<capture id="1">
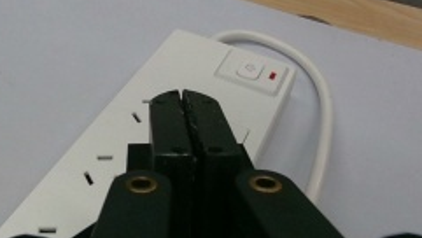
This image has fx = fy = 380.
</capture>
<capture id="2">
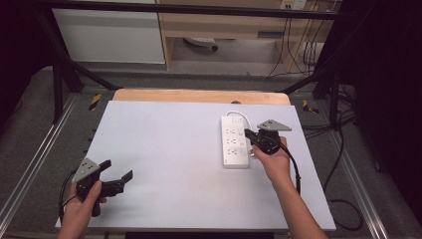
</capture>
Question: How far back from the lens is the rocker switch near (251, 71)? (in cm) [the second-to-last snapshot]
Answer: The rocker switch near (251, 71) sits about 23 cm away.

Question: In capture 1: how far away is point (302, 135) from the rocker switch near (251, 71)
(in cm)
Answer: Approximately 5 cm.

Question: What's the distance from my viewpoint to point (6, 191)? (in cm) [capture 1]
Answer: I'd say 19 cm.

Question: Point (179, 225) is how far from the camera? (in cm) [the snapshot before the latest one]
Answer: 8 cm.

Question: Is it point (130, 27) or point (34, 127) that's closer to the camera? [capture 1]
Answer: point (34, 127)

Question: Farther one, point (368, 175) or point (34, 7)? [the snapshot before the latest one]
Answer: Point (34, 7) is farther.

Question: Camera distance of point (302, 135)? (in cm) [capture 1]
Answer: Maybe 24 cm.

